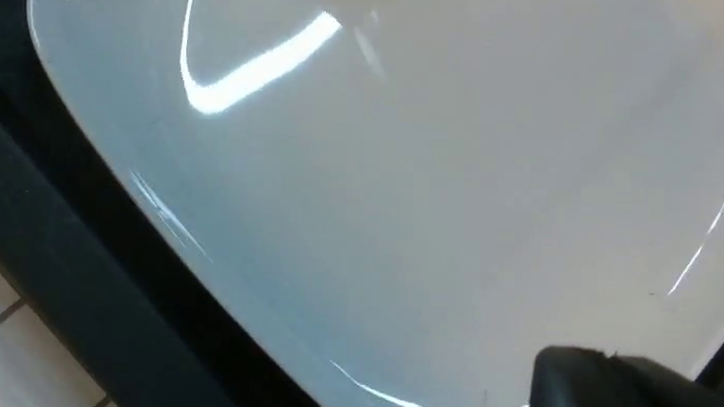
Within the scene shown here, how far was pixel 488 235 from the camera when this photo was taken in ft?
1.060

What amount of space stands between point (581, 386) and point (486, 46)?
0.256 m

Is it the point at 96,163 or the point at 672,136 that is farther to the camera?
the point at 672,136

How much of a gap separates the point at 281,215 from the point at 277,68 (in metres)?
0.051

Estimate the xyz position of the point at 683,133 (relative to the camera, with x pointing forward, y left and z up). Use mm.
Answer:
(356, -114, 26)

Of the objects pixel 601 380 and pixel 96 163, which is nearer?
pixel 601 380

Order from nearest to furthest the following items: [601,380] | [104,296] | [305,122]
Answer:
[601,380] → [104,296] → [305,122]

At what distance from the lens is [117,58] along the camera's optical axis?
0.295 m

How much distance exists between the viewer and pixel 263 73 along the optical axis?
1.021ft

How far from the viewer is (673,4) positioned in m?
0.367

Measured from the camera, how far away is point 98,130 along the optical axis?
28.7cm

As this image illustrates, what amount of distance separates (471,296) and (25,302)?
14.2cm

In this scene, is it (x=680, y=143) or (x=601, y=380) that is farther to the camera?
(x=680, y=143)

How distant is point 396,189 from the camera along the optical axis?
0.317 m

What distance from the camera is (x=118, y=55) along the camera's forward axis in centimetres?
29.5

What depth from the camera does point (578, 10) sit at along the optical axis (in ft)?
1.168

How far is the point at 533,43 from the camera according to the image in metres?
0.347

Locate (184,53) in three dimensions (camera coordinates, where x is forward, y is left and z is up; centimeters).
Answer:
(30.4, 5.8, 4.9)

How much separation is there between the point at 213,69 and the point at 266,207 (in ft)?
0.161

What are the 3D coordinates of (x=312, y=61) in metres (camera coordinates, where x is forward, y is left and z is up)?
(0.318, 0.017, 0.048)

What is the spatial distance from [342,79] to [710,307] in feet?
0.470

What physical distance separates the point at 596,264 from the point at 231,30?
0.146 meters

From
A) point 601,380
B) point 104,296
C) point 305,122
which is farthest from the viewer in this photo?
point 305,122
